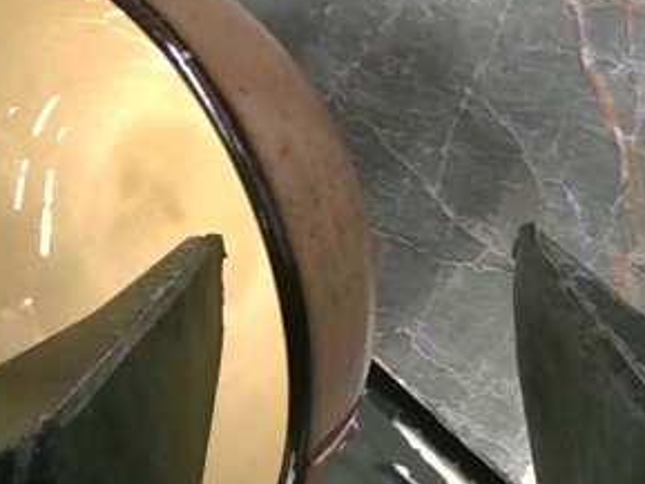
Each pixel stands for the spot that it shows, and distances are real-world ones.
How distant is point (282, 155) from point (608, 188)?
9.4cm

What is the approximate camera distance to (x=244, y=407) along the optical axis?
0.173 metres

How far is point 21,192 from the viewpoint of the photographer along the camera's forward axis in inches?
8.40

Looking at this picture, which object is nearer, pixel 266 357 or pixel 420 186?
pixel 266 357

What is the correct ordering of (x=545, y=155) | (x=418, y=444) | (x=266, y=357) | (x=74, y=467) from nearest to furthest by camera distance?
(x=74, y=467) → (x=266, y=357) → (x=545, y=155) → (x=418, y=444)

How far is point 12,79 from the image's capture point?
195 mm

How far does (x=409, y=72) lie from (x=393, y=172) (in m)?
0.023

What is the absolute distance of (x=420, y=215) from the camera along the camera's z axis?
0.219 meters

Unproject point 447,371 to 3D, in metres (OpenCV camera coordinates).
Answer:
(0.029, 0.029, 0.224)

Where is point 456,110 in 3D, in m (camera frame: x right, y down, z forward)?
(0.030, -0.029, 0.210)

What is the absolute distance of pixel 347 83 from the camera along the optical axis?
21.9 centimetres

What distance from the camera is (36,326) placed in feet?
0.718

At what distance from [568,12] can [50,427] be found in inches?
5.94

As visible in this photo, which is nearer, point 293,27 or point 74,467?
point 74,467

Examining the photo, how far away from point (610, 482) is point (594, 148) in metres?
0.124

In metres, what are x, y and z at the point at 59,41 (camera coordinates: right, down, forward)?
(-0.051, -0.039, 0.187)

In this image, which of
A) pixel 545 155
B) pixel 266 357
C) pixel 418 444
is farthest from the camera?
pixel 418 444

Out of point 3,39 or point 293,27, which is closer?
point 3,39

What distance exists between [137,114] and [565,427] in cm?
12.2

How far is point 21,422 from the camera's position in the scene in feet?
0.265

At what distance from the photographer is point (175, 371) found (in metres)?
0.110

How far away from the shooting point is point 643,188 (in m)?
0.197

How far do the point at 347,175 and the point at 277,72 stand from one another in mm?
19
